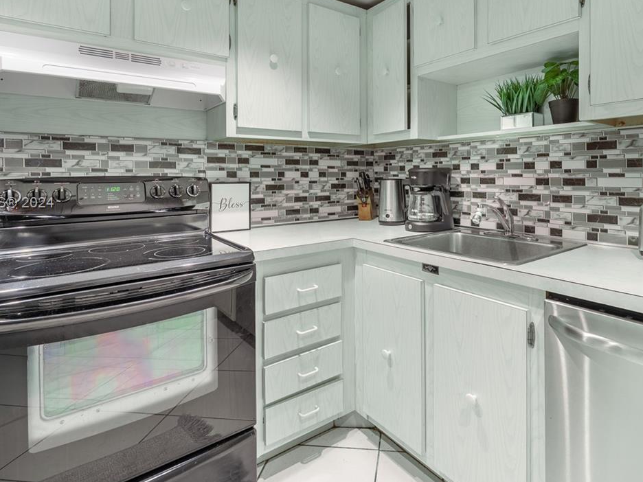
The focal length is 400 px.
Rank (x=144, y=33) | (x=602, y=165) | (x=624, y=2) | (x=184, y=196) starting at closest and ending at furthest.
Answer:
(x=624, y=2), (x=602, y=165), (x=144, y=33), (x=184, y=196)

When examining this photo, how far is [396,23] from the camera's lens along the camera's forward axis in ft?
6.88

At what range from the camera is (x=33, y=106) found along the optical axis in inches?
74.1

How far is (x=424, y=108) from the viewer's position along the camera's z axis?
6.77 ft

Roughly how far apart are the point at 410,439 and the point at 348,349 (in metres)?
0.49

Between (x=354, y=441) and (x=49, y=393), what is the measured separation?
4.24 feet

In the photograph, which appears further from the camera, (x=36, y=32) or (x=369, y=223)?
(x=369, y=223)

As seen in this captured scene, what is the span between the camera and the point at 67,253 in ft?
5.99

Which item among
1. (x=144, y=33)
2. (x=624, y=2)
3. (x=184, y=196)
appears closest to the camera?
(x=624, y=2)

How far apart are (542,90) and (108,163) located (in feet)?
6.65

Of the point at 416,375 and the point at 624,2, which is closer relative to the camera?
the point at 624,2

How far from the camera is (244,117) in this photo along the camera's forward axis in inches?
79.9

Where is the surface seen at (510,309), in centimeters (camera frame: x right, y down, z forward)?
(63, 22, 125)

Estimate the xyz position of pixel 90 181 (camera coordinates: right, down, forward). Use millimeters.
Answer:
(-997, -284, 1970)

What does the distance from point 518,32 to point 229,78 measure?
4.40 ft

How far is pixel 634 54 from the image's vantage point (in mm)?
1130

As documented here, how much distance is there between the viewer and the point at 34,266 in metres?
1.59

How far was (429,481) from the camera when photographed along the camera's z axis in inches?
69.1

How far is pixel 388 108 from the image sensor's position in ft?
7.22

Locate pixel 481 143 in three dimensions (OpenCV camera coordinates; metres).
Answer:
(0.89, -0.54, 2.03)

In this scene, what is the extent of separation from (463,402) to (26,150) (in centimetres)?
206

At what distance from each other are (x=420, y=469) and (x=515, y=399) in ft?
2.48
